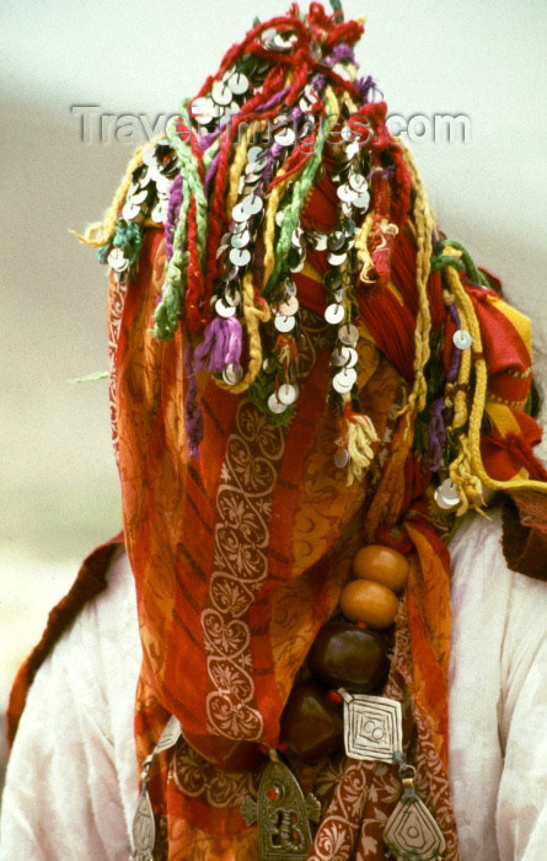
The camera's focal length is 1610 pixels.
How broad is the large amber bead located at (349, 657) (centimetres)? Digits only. 5.7
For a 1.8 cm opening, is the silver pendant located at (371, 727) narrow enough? no
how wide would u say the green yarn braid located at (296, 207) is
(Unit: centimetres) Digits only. 1.0
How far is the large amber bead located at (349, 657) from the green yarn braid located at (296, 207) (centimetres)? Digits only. 31.9
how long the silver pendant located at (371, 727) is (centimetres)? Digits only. 6.3
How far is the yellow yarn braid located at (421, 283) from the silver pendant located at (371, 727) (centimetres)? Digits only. 31.5
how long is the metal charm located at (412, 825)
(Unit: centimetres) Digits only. 6.7
